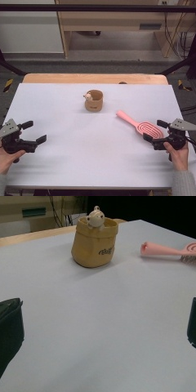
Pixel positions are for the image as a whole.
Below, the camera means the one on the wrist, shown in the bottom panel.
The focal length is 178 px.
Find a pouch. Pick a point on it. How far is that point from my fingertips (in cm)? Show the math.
Where the fingertips would meet: pixel (101, 305), depth ≈ 11.4 cm
Pouch: pixel (95, 242), depth ≈ 30.9 cm
Ahead = object depth − fingertip depth = 30.9 − 11.4 = 19.5 cm
Right of the fingertips ≈ 0.5 cm
Down from the fingertips ≈ -9.8 cm
Straight-line distance = √(ahead² + right² + down²) = √(19.5² + 0.5² + (-9.8)²) = 21.8 cm
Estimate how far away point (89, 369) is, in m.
0.179
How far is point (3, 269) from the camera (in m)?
0.307
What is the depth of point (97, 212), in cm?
28.1
